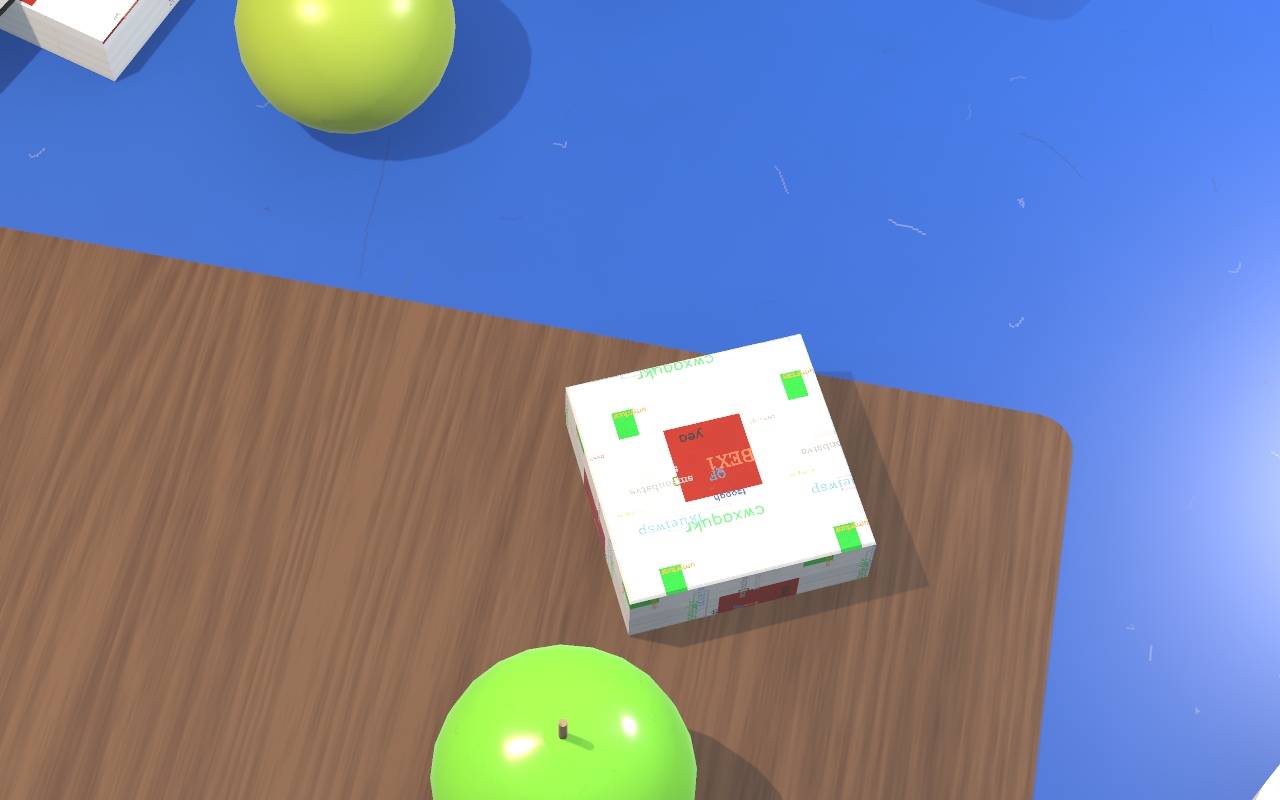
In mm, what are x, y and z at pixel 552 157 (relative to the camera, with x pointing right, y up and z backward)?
(-32, 88, -821)

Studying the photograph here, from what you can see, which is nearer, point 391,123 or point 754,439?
point 754,439

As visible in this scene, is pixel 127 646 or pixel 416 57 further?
pixel 416 57

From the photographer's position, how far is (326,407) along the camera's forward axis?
769 mm

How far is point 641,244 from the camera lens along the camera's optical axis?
0.804 metres

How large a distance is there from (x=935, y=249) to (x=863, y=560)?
135mm

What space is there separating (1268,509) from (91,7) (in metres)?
0.451

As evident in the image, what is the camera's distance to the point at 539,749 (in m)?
0.636

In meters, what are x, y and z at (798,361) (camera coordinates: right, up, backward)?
(0.053, 0.013, -0.751)

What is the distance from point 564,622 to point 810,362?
4.67 inches

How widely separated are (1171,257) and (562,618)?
0.844 feet

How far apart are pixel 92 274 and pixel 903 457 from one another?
0.949 ft

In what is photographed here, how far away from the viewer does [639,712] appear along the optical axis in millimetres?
648

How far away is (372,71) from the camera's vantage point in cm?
77.4

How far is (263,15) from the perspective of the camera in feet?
2.538

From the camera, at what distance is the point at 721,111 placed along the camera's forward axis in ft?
2.731

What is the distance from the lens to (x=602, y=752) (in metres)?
0.637

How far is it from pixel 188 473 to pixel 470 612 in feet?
0.354

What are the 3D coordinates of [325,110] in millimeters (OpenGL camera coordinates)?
(-109, 100, -784)

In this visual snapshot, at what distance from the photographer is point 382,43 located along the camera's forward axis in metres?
0.771
